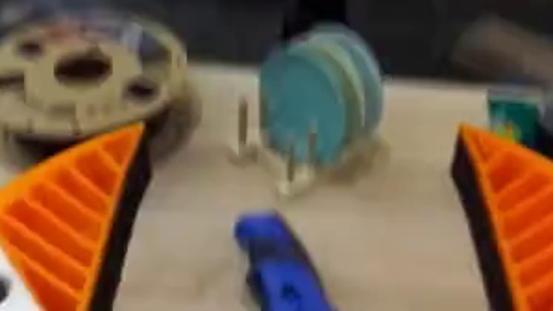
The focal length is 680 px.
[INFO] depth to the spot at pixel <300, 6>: 144.9 cm.
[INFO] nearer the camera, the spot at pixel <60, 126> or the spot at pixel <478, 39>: The spot at pixel <60, 126>.
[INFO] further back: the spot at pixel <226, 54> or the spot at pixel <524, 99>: The spot at pixel <226, 54>.
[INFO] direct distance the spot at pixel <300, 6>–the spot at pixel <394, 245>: 95.6 cm.
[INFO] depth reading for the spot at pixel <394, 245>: 58.2 cm.
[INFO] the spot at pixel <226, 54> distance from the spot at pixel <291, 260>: 188.0 cm.
